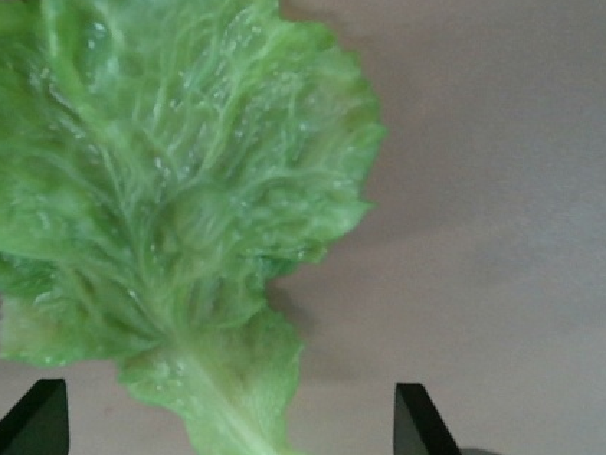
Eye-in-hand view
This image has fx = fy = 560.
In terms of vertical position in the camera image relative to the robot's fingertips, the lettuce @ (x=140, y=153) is further up.
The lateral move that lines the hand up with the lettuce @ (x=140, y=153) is 1.9 cm left.
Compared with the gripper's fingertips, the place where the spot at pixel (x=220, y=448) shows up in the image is lower.
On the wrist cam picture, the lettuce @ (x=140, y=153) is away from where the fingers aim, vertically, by 7.3 cm up.
